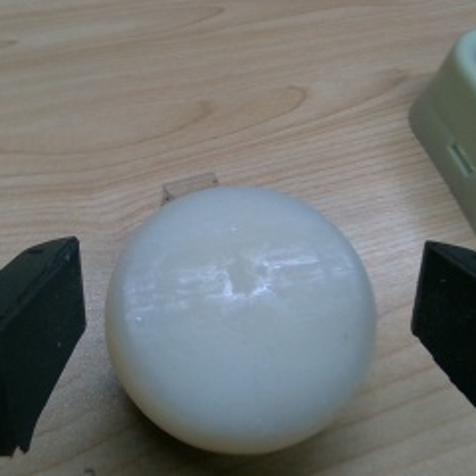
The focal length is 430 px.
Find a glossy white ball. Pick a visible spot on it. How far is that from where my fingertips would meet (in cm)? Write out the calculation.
Where the fingertips would meet: pixel (243, 266), depth ~ 11.4 cm
Glossy white ball: pixel (240, 316), depth ~ 9.7 cm
Forward = object depth - fingertip depth = 9.7 - 11.4 = -1.7 cm
Right of the fingertips ~ -0.2 cm
Down from the fingertips ~ 1.0 cm
Distance = sqrt(forward**2 + right**2 + down**2) = sqrt((-1.7)**2 + (-0.2)**2 + 1.0**2) = 2.0 cm
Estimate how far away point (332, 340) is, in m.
0.10
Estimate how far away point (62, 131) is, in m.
0.17
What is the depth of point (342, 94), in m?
0.18
